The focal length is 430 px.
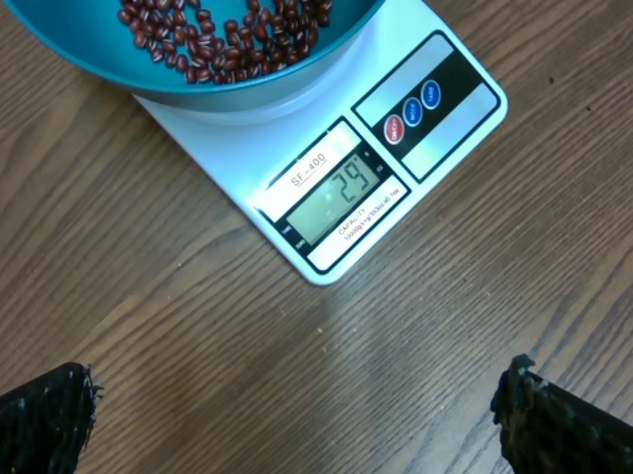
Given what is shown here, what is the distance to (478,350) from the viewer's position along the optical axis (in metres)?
0.24

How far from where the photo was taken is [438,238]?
247 mm

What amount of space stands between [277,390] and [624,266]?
211mm

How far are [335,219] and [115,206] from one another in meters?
0.13

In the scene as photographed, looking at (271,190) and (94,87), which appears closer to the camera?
(271,190)

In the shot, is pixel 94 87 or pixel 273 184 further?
pixel 94 87

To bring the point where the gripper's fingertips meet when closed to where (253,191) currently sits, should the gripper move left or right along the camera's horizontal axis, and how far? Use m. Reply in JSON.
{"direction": "left", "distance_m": 0.029}

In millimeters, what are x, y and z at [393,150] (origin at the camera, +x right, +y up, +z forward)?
(41, 46, 232)

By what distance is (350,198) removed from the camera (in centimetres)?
22.9

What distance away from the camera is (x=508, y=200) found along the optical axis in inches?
9.88

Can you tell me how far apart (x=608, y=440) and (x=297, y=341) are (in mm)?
182

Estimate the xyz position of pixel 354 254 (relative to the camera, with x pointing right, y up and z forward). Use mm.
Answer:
(20, -9, 229)

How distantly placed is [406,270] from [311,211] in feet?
0.21

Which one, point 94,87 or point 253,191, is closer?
point 253,191

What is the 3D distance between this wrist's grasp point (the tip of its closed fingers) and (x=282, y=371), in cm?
14.7

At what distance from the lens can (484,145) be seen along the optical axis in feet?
0.83

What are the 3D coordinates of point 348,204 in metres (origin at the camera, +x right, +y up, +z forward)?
(0.017, 0.017, 0.229)

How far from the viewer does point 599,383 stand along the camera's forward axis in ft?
0.80

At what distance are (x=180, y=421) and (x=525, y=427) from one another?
0.637ft

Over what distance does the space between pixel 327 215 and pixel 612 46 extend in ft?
0.67

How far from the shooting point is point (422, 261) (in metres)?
0.24

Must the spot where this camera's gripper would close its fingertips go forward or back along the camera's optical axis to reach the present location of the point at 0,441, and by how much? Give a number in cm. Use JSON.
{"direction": "back", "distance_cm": 2.8}

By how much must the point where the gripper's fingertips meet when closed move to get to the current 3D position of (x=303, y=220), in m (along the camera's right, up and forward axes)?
(-0.003, 0.043, 0.131)

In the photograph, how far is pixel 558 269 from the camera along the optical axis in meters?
0.25

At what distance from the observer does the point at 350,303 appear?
0.791 feet
